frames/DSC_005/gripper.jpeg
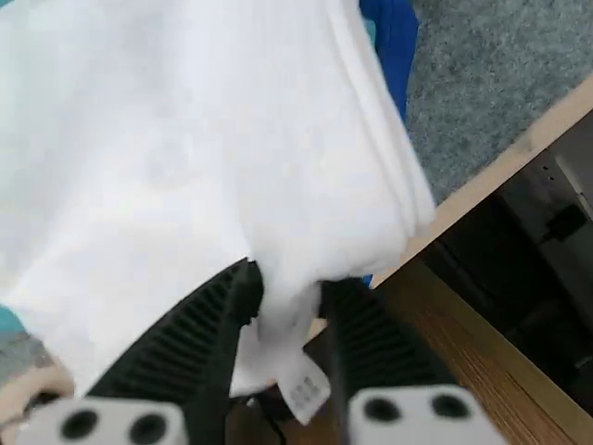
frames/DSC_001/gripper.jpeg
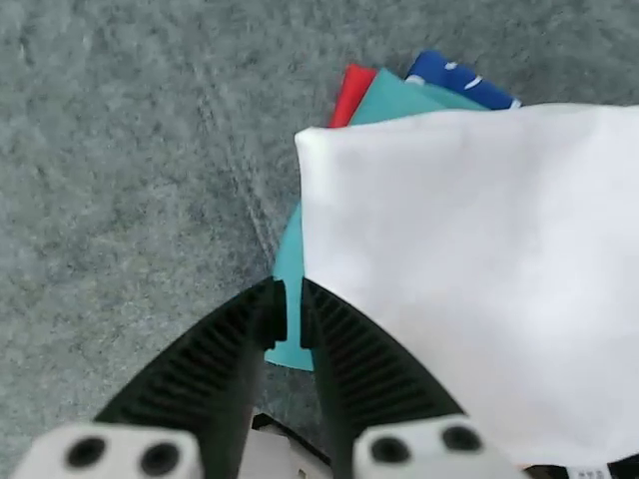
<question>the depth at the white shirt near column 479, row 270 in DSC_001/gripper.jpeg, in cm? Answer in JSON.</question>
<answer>{"answer_cm": 18.8}</answer>
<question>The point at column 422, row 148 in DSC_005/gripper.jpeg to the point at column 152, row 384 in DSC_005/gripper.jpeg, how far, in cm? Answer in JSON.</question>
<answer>{"answer_cm": 20.3}</answer>
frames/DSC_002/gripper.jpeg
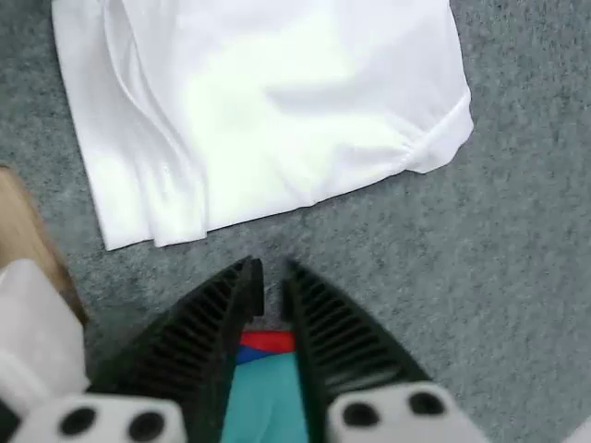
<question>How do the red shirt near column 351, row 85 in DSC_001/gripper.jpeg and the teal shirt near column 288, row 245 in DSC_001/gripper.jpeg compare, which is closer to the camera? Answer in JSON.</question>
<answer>{"answer": "teal shirt"}</answer>
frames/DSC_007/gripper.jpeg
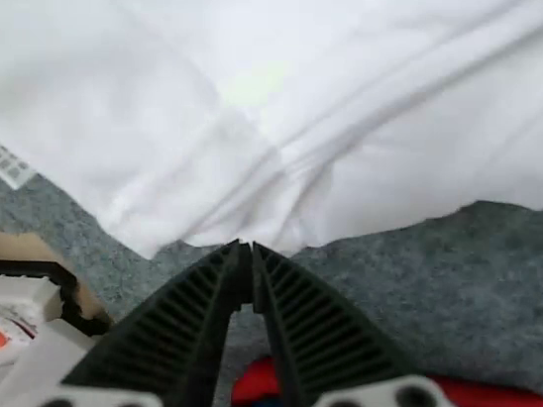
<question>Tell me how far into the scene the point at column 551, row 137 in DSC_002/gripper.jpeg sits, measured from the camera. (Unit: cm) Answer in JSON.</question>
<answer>{"answer_cm": 32.8}</answer>
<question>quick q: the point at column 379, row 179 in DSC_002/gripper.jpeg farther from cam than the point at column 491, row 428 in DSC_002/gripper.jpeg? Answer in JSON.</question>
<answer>{"answer": false}</answer>
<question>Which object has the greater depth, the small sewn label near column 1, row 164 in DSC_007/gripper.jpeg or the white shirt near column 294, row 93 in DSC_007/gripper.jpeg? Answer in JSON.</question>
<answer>{"answer": "small sewn label"}</answer>
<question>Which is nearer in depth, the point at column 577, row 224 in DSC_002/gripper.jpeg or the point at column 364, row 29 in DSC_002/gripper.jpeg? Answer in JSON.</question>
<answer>{"answer": "point at column 364, row 29 in DSC_002/gripper.jpeg"}</answer>
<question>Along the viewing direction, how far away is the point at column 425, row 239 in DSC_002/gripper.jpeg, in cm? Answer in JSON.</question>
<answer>{"answer_cm": 29.2}</answer>
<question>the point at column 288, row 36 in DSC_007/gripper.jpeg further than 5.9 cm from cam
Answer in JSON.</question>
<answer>{"answer": true}</answer>
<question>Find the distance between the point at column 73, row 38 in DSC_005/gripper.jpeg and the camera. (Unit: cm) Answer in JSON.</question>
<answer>{"answer_cm": 17.4}</answer>
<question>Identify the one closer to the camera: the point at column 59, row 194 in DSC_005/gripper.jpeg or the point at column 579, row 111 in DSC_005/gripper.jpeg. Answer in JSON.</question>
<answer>{"answer": "point at column 59, row 194 in DSC_005/gripper.jpeg"}</answer>
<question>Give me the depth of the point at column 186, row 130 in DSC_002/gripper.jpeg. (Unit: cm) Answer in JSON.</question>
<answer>{"answer_cm": 19.9}</answer>
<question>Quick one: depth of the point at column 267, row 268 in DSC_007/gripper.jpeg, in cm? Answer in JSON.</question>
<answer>{"answer_cm": 12.2}</answer>
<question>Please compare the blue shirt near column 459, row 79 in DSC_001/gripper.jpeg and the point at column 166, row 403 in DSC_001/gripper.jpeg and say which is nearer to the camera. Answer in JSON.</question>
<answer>{"answer": "point at column 166, row 403 in DSC_001/gripper.jpeg"}</answer>
